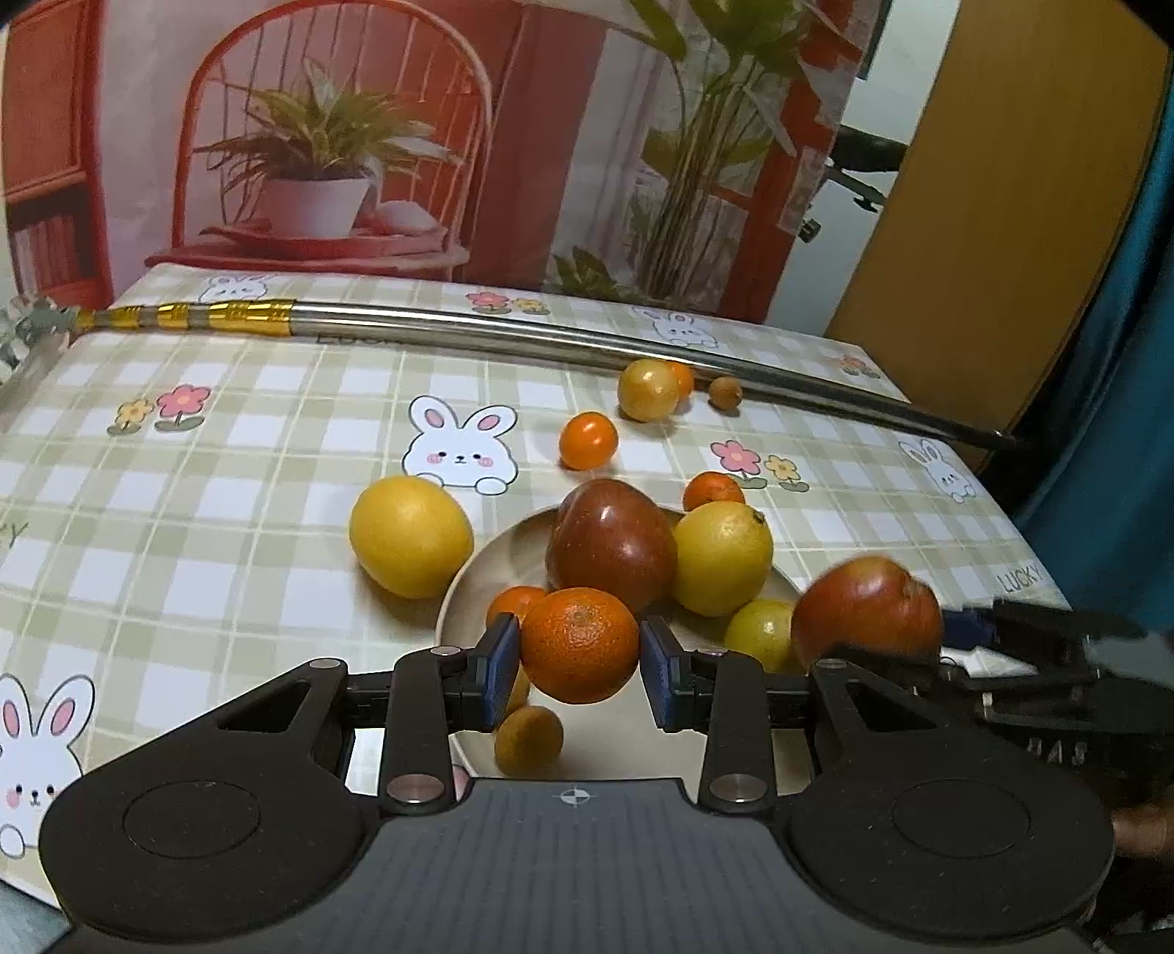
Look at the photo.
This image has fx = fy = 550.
Q: Can you estimate how wide the large lemon actually is?
A) 5.5 cm B) 2.3 cm C) 8.6 cm D) 3.5 cm
A: A
Q: The small brownish-orange fruit at pixel (527, 738) or the checked tablecloth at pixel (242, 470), farther from camera?
A) the checked tablecloth B) the small brownish-orange fruit
A: A
